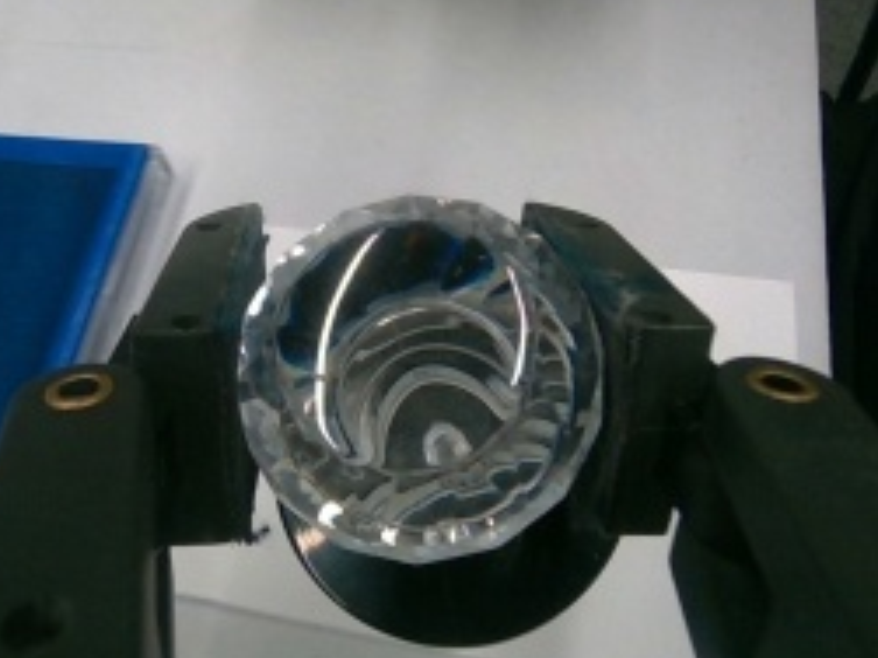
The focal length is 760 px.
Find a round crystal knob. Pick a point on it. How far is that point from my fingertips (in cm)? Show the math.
Where the fingertips would meet: at (388, 286), depth: about 10.8 cm
Round crystal knob: at (421, 341), depth: about 9.1 cm
Ahead = object depth - fingertip depth = 9.1 - 10.8 = -1.7 cm
Right of the fingertips: about 0.3 cm
Down from the fingertips: about 0.7 cm
Straight-line distance = sqrt(ahead^2 + right^2 + down^2) = sqrt((-1.7)^2 + 0.3^2 + 0.7^2) = 1.9 cm
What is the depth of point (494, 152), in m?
0.23
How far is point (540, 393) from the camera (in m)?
0.09
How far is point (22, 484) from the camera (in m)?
0.06
